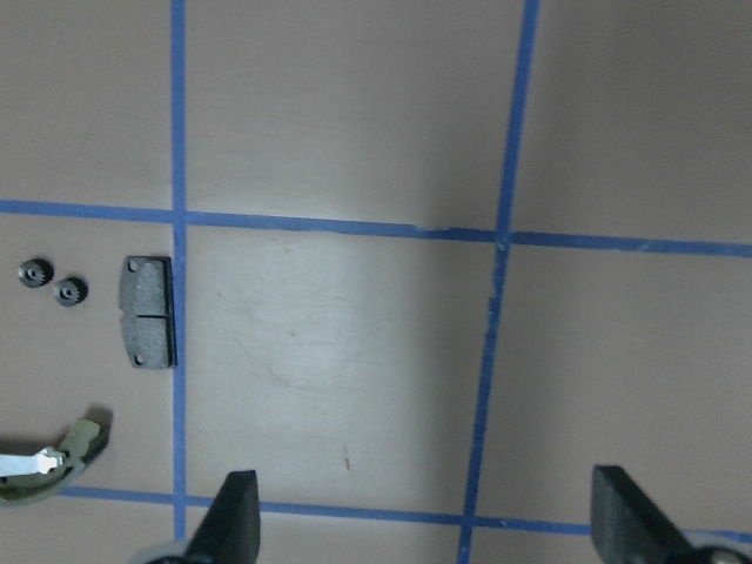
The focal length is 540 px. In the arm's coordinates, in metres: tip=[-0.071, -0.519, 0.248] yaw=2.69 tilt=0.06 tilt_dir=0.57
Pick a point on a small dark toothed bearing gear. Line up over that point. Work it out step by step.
Small dark toothed bearing gear: at (72, 290)
Where the gripper would land: (407, 305)
Error right in the image ≈ -0.252 m
Error up in the image ≈ 0.018 m
Image right, in the arm's axes = (cos(yaw), sin(yaw)) = (cos(2.69), sin(2.69)) = (-0.900, 0.436)
Image up, in the arm's axes = (-sin(yaw), cos(yaw)) = (-0.436, -0.900)
Move = error right · image right + error up · image up = -0.252 · (-0.900, 0.436) + 0.018 · (-0.436, -0.900) = (0.219, -0.126) m
Target = tip + move = (-0.071, -0.519) + (0.219, -0.126) = (0.148, -0.645) m
Length of the move = √(0.219² + (-0.126)²) = 0.253 m
Lined up already (within 0.02 m)? 0.253 ≥ 0.02, so no
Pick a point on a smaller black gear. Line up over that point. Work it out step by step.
Smaller black gear: at (35, 273)
Where the gripper would land: (407, 305)
Error right in the image ≈ -0.279 m
Error up in the image ≈ 0.032 m
Image right, in the arm's axes = (cos(yaw), sin(yaw)) = (cos(2.69), sin(2.69)) = (-0.900, 0.436)
Image up, in the arm's axes = (-sin(yaw), cos(yaw)) = (-0.436, -0.900)
Move = error right · image right + error up · image up = -0.279 · (-0.900, 0.436) + 0.032 · (-0.436, -0.900) = (0.237, -0.150) m
Target = tip + move = (-0.071, -0.519) + (0.237, -0.150) = (0.166, -0.669) m
Length of the move = √(0.237² + (-0.150)²) = 0.280 m
Lined up already (within 0.02 m)? 0.280 ≥ 0.02, so no
